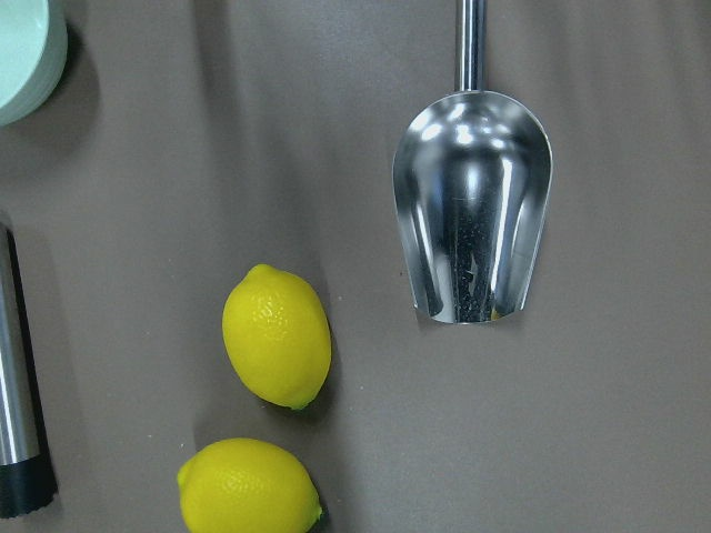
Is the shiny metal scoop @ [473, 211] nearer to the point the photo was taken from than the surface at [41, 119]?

yes

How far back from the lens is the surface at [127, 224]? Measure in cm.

approximately 37.1 cm

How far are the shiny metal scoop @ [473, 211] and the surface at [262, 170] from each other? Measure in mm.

approximately 150 mm

